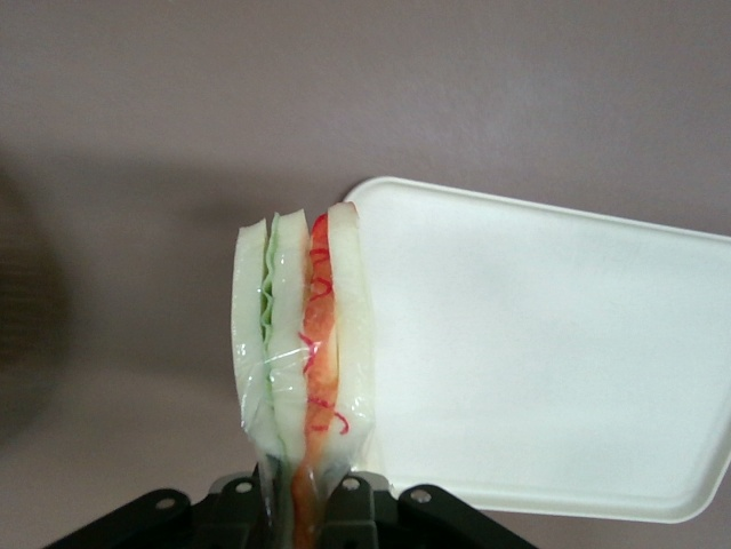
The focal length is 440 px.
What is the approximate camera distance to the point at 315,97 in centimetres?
29.1

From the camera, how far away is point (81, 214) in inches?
11.81

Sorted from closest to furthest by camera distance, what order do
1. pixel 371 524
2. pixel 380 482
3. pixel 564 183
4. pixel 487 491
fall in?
pixel 371 524
pixel 380 482
pixel 564 183
pixel 487 491

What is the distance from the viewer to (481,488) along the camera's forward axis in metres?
0.390

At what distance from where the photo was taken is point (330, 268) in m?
0.152

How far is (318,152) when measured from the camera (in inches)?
11.85

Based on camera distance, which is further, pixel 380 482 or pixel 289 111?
pixel 289 111

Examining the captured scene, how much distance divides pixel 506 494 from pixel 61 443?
374mm

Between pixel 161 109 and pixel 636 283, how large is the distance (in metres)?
0.368

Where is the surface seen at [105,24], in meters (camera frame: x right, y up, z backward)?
(-0.161, 0.156, -0.270)

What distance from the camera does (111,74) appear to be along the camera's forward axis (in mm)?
278

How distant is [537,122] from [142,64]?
10.35 inches

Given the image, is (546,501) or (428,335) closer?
(428,335)

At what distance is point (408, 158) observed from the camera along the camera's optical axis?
30.7 cm

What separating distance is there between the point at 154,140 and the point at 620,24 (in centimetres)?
31.8

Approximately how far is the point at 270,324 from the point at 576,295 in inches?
11.10

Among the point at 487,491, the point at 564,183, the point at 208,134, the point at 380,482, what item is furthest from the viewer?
the point at 487,491

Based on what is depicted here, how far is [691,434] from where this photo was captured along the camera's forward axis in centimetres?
39.2

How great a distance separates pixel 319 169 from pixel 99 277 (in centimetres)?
17.4

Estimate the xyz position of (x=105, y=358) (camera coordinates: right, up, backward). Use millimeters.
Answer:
(-198, -59, -331)

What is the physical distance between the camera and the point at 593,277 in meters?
0.342

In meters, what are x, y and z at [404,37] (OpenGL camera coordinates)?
(0.023, 0.157, -0.285)

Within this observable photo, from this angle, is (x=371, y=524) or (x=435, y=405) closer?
(x=371, y=524)
